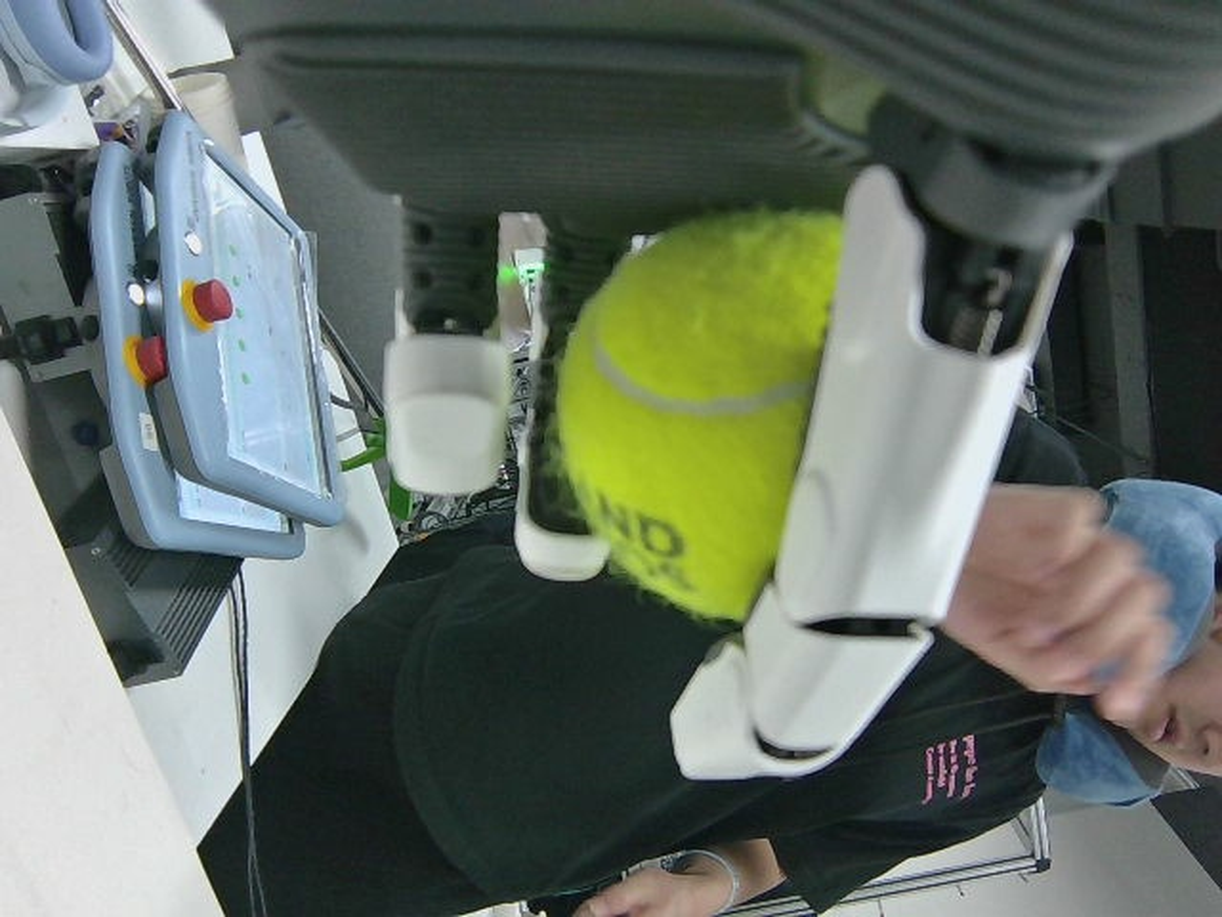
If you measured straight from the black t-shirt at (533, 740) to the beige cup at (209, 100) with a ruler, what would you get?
About 66.8 cm, straight-line.
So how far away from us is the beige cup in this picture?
Depth: 81.6 cm.
